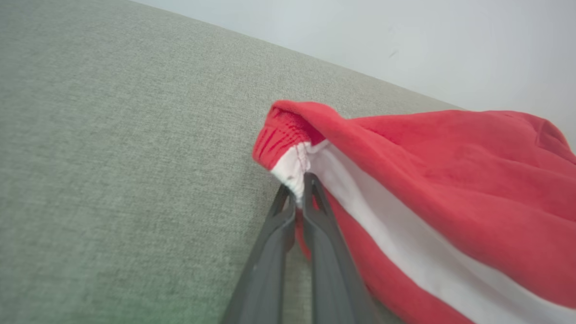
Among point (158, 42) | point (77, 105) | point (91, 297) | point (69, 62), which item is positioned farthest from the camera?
point (158, 42)

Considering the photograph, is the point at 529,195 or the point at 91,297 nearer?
the point at 91,297

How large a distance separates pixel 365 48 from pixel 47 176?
1.630ft

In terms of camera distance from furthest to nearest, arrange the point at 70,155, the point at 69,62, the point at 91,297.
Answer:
the point at 69,62 → the point at 70,155 → the point at 91,297

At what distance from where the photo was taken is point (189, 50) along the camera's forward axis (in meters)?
0.20

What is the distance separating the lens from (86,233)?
0.09m

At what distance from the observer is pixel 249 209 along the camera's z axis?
0.12 m

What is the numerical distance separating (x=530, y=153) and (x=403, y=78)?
0.40 m

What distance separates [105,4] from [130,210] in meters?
0.24

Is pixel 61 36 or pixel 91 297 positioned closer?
pixel 91 297

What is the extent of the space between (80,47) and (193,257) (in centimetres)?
17.4

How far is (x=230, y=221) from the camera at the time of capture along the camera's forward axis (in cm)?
10.9

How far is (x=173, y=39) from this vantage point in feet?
0.68

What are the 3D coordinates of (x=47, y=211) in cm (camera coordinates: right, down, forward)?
(-9.6, 2.0, 9.2)

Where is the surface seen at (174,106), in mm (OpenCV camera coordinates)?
(-70, -34, 148)

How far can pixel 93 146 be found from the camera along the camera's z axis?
11.5cm

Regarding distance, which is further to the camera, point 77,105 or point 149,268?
point 77,105

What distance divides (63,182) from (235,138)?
3.23 inches

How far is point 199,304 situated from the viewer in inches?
3.35

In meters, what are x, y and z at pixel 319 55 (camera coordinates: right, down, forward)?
(0.063, -0.210, 0.471)

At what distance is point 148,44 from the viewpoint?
191mm

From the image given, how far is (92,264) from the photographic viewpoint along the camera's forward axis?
0.277ft

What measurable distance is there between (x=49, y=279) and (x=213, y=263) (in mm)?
56
